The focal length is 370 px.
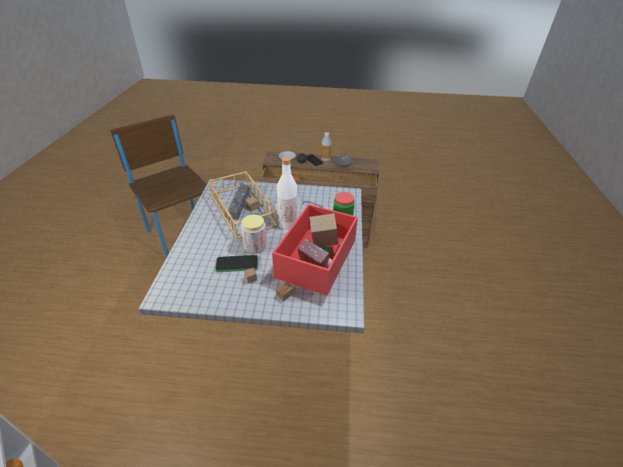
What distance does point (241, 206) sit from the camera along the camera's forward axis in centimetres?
157.4

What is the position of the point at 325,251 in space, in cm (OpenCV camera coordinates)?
(4.9, 6.2, 126.2)

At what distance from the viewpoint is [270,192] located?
1.69m

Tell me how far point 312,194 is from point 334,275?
543 millimetres

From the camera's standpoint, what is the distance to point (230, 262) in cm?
133.8

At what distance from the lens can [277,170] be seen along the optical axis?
8.217 ft

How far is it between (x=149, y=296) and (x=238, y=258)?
319 millimetres

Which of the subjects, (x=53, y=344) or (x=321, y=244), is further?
(x=53, y=344)

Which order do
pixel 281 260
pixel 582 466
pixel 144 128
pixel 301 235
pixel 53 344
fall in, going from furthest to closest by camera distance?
pixel 144 128
pixel 53 344
pixel 582 466
pixel 301 235
pixel 281 260

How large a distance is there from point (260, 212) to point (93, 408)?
134.6cm

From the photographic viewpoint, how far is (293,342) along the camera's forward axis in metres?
2.18

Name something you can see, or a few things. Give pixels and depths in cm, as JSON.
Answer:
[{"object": "box", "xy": [324, 229], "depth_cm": 126.2}, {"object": "block", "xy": [285, 291], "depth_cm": 121.2}, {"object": "bottle", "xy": [286, 197], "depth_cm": 139.0}, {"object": "phone", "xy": [236, 263], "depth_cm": 133.5}]

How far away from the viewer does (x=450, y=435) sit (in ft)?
5.93

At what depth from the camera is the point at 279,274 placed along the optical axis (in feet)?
4.17

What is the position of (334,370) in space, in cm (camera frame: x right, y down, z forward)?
(12.7, 75.6, 205.6)

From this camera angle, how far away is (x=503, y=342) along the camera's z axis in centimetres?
220.8

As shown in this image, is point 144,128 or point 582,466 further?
point 144,128

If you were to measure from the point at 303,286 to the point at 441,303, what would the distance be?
4.856ft
